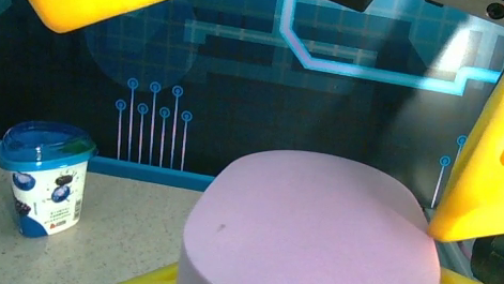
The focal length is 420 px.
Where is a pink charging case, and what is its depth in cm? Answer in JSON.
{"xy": [309, 273], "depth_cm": 5.3}
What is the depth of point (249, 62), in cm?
64.9
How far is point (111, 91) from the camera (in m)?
0.673
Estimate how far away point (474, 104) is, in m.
0.652
